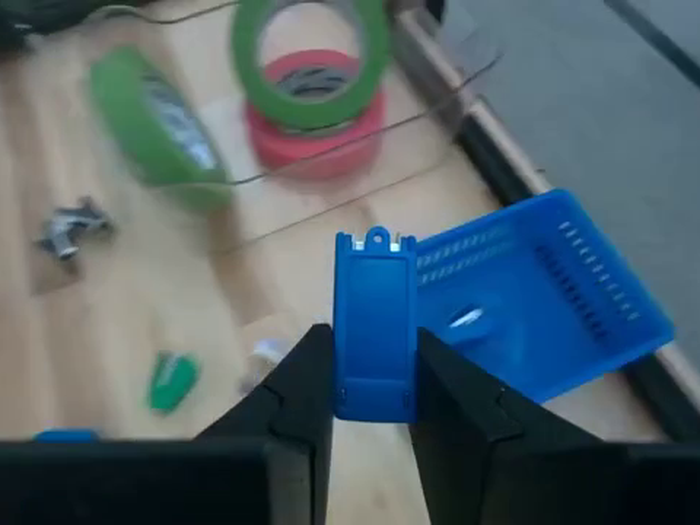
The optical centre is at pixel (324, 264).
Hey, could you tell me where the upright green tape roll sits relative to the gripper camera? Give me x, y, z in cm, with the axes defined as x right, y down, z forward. (-10.1, -8.9, 28.2)
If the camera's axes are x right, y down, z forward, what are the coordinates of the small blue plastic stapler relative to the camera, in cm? (1.0, 1.3, 9.6)
